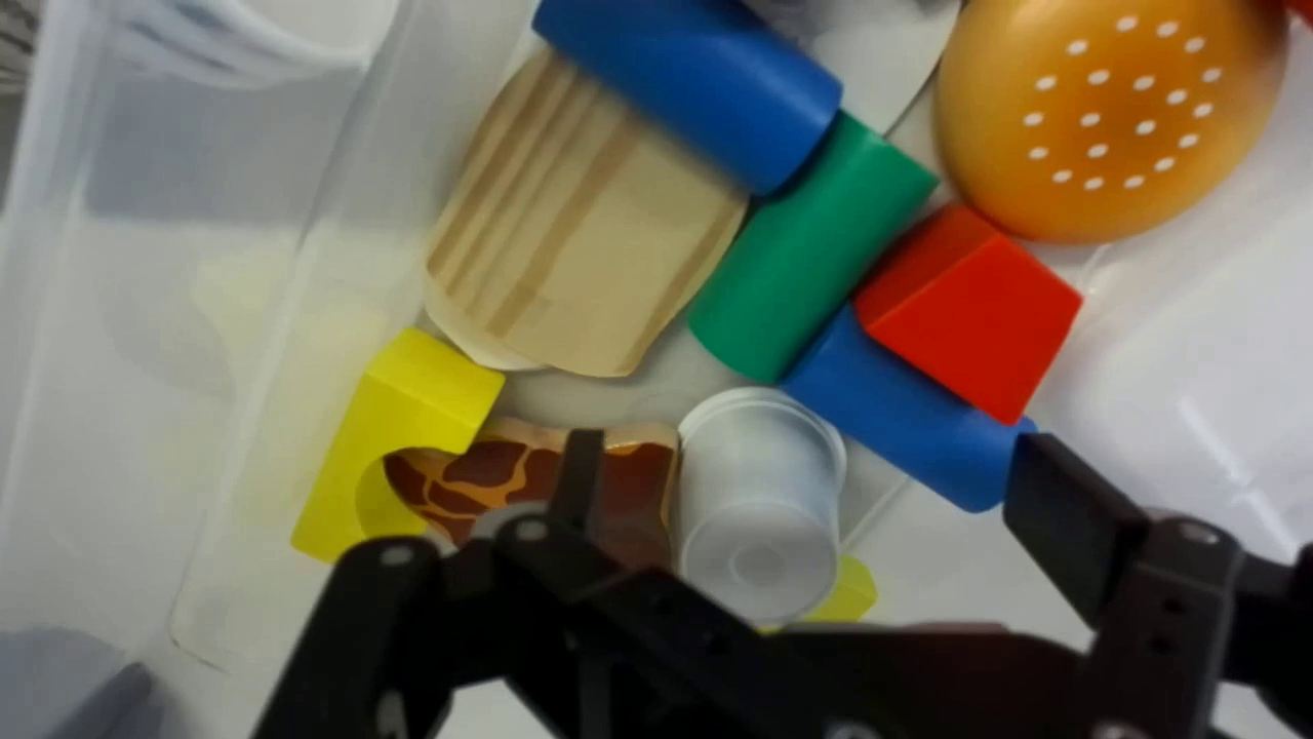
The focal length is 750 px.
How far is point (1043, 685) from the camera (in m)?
0.086
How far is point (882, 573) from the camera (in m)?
0.235
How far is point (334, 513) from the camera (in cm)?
19.1
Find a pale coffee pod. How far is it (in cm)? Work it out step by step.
Position in the image: (759, 512)
Endpoints: (675, 501), (840, 511)
Apparent span = √((840 − 675)² + (511 − 501)²) = 165 px
Real span ≈ 3.9 cm
Distance from the camera = focal length × real span / apparent span = 750 × 3.9 / 165 = 17.7 cm
